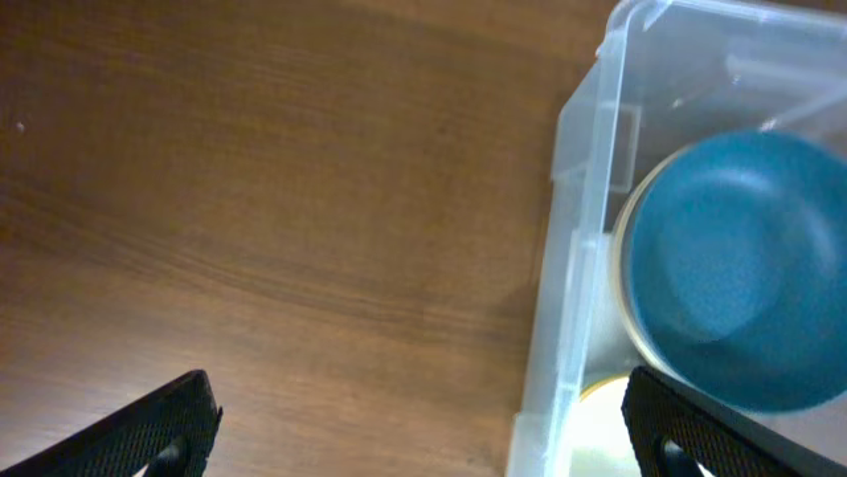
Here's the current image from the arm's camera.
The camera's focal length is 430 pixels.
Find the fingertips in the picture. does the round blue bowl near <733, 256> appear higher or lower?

Higher.

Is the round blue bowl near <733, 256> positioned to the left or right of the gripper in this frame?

Right.

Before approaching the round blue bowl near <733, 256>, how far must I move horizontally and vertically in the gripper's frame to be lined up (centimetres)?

Right: 25.8 centimetres; down: 9.7 centimetres.

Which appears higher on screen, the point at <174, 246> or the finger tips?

The point at <174, 246>.

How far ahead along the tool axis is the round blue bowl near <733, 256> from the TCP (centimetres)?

24.4 centimetres.

